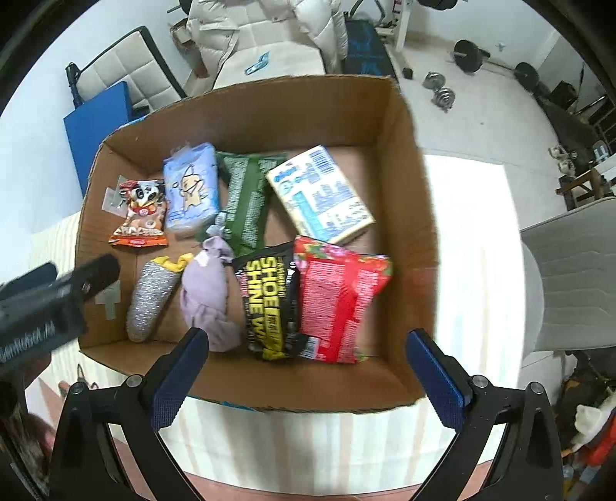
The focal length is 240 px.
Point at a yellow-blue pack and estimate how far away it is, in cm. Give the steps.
Position in the image: (319, 195)
Opposite edges: (290, 218), (348, 180)
Span in pixels = sqrt((348 - 290)**2 + (218 - 180)**2) = 69 px
Actual span ~ 6.0 cm
Depth = focal length * actual span / span in pixels = 240 * 6.0 / 69 = 20.9 cm
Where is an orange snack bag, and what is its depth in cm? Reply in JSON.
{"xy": [141, 215], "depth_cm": 22.4}
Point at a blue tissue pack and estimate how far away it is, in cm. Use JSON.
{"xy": [191, 187], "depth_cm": 21.3}
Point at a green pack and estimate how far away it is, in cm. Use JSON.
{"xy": [246, 196], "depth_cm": 21.0}
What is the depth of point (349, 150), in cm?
24.6
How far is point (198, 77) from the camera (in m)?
1.144
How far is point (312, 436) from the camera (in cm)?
22.2
